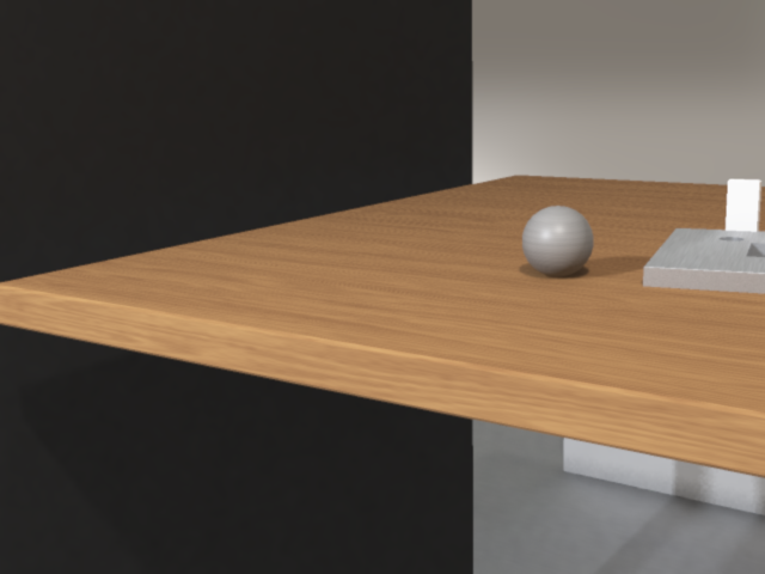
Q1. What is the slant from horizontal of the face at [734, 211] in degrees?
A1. 90

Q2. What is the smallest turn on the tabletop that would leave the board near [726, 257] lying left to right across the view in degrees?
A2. 67

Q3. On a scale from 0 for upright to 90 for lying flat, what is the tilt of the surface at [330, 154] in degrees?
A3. 0

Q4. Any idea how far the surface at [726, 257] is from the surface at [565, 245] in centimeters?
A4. 11.6

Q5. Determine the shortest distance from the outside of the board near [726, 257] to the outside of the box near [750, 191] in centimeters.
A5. 1.1

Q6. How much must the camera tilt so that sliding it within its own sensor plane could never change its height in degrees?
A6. 78

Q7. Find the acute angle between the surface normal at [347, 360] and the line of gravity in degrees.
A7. 90

